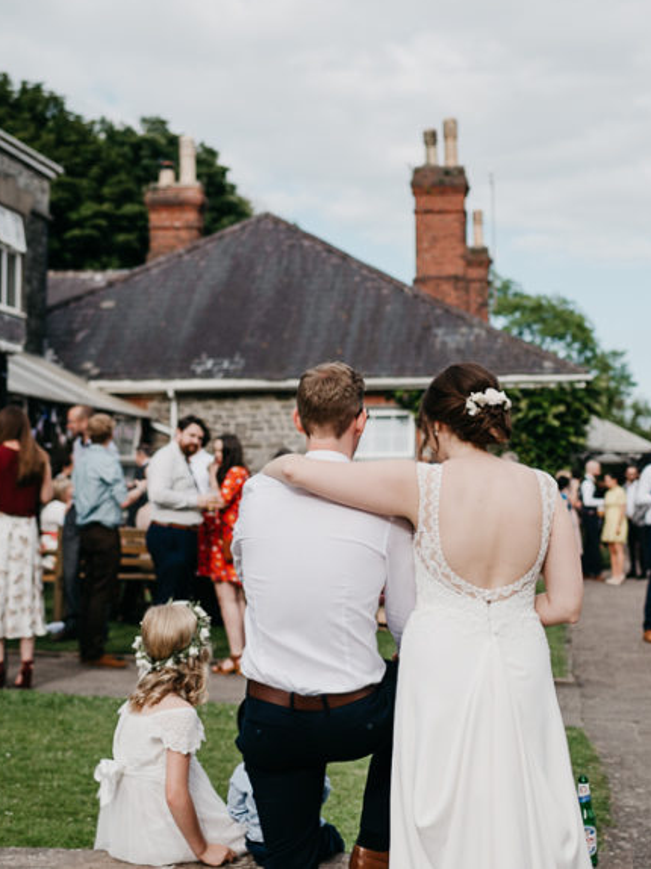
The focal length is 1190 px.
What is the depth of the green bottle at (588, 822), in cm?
362.9
